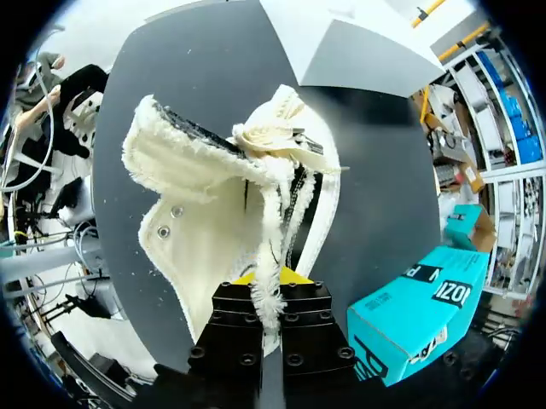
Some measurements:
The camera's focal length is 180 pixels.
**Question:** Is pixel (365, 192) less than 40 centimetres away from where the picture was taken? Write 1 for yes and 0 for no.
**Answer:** 1

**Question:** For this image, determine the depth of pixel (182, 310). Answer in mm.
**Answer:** 206 millimetres

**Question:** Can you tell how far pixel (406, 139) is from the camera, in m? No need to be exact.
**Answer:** 0.28 metres

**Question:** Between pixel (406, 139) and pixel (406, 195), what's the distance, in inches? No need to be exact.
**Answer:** 5 inches

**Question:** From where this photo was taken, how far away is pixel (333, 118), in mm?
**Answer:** 254 millimetres

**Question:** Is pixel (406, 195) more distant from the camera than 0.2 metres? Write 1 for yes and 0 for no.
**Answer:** 1

